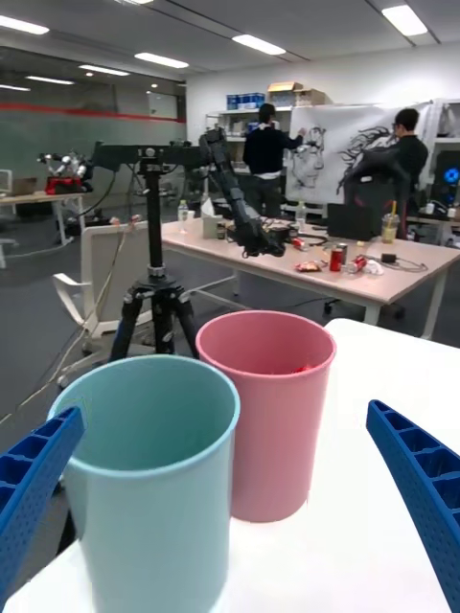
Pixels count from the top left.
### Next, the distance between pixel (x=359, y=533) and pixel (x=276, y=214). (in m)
A straight line from pixel (x=359, y=533) to pixel (x=276, y=214) would be 4.71 m long.

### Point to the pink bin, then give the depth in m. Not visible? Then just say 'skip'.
(x=265, y=420), 0.40 m

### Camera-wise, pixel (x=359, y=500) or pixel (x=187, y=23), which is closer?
Of pixel (x=359, y=500) and pixel (x=187, y=23), the shallower in depth is pixel (x=359, y=500).

